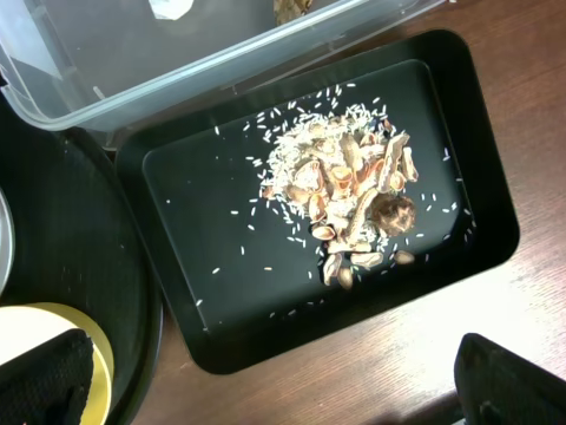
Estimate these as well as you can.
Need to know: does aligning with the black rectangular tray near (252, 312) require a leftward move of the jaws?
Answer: Yep
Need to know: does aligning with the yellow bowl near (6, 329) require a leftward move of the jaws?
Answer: Yep
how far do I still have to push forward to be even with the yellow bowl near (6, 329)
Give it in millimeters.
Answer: 128
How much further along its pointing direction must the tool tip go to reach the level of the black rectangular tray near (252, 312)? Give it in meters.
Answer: 0.18
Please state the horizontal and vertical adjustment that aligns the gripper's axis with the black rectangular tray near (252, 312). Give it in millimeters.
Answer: left 17 and down 137
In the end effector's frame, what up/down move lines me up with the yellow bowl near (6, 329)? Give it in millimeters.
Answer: down 109
